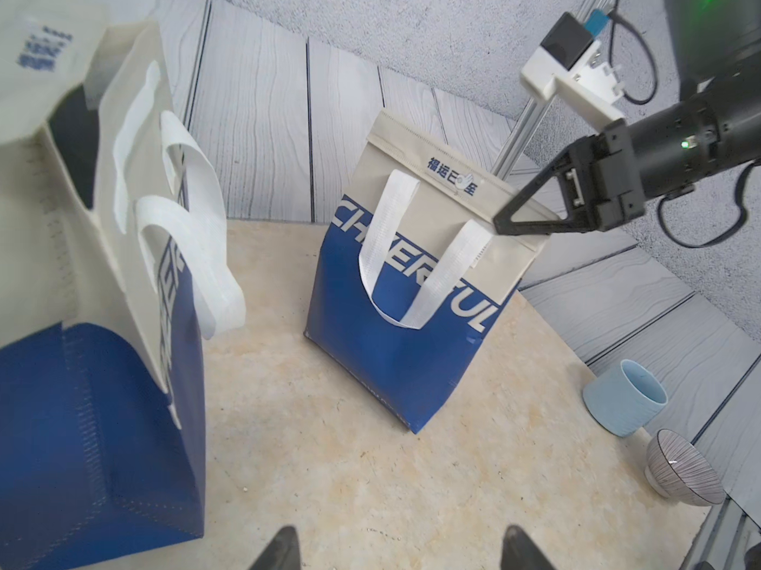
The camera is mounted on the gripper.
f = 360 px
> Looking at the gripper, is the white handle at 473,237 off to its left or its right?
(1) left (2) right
(2) right
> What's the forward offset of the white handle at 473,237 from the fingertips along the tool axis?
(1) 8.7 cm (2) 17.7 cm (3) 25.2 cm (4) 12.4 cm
(3) 25.2 cm
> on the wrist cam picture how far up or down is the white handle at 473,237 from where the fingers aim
Up by 1.3 cm.
